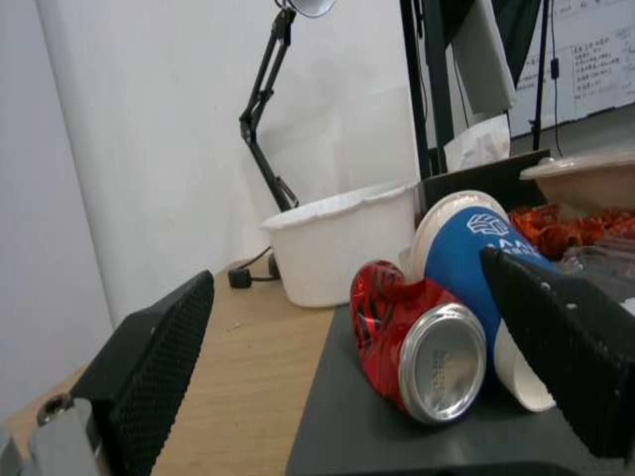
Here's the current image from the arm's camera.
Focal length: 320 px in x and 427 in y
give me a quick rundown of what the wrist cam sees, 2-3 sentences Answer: The view is of a wooden tabletop with a dark mat or tray on it, holding a dented can and a blue and white cup lying on its side. Behind them are a white tub, a black jointed lamp arm and a white wall, with a whiteboard at the upper right. Dark gripper fingers show at the left and right edges.
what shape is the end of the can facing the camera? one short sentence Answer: It's round.
I want to know how far the surface at x=370, y=266 is from the camera. Round it. Answer: about 28 cm
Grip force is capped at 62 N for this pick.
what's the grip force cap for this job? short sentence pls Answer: The grip force is capped at 62 N.
Does the crushed red can at x=413, y=348 appear closer to the camera than the blue paper cup at x=483, y=264 in this picture? Answer: no
How far away does the surface at x=288, y=141 sit from the point where this was shot? Round it. Answer: about 78 cm
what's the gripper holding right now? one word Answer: Nothing
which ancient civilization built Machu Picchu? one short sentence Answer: The Inca built Machu Picchu.
How far from the camera would you say the surface at x=242, y=130 is? Round it. Answer: about 72 cm
